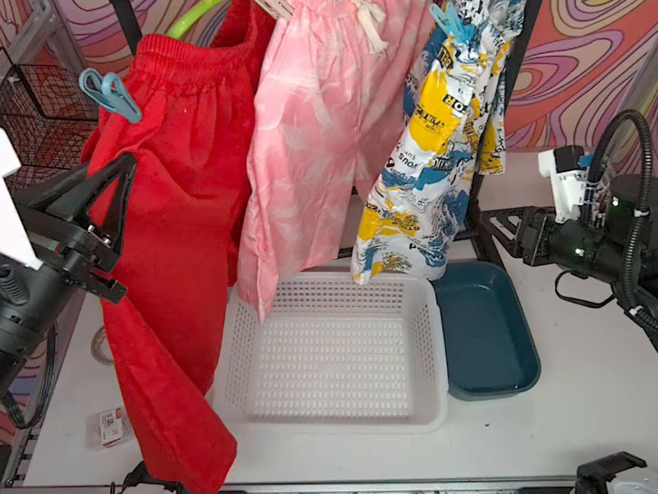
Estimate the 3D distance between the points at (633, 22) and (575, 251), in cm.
66.8
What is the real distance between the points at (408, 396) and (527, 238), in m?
0.396
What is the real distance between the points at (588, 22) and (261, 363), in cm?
90.8
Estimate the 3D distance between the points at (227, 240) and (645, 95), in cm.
96.2
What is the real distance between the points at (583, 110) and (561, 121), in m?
0.052
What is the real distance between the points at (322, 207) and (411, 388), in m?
0.344
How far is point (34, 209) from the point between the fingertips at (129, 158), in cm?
7.8
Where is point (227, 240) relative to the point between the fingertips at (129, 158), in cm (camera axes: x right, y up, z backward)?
1.1, -8.6, -29.2
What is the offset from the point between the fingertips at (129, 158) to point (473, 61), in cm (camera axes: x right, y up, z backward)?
32.3, 13.3, -21.2
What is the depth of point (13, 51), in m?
0.857
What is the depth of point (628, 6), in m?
0.992
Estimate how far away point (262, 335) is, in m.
0.921
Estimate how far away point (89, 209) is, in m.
0.353
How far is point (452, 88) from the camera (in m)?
0.576
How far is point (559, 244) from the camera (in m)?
0.598
